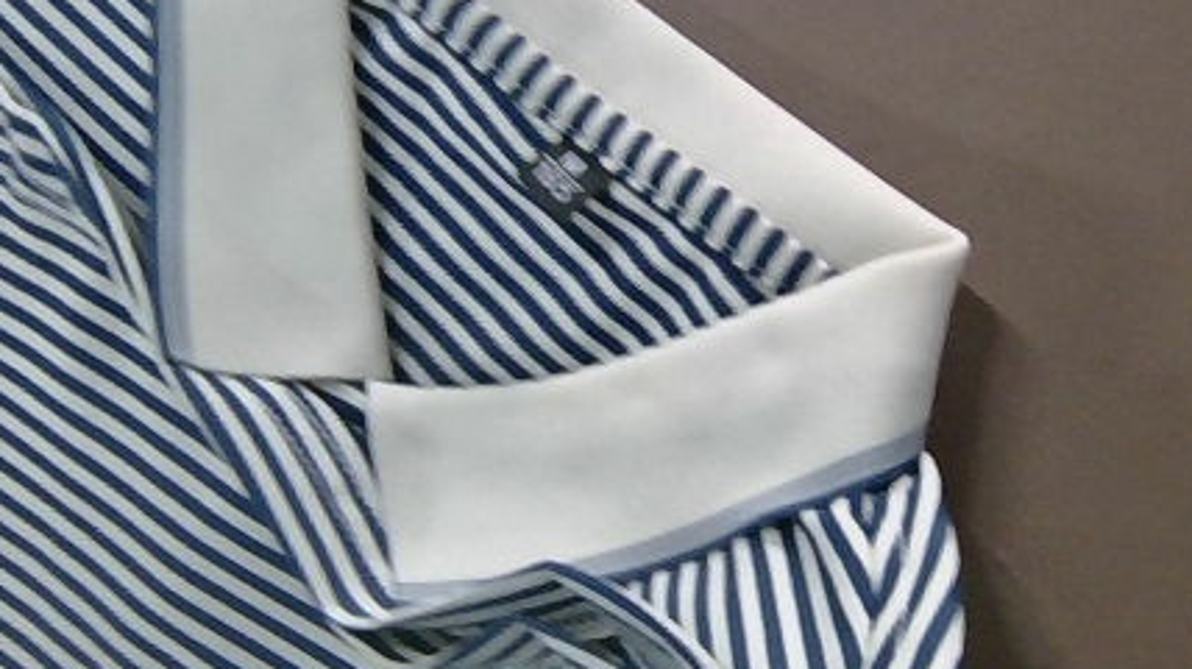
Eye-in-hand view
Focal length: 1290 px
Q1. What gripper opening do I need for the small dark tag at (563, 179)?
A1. Measured across, the small dark tag at (563, 179) comes to 0.014m.

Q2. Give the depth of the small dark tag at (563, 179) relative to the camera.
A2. From the viewpoint of this photo, the small dark tag at (563, 179) is 0.261m away.

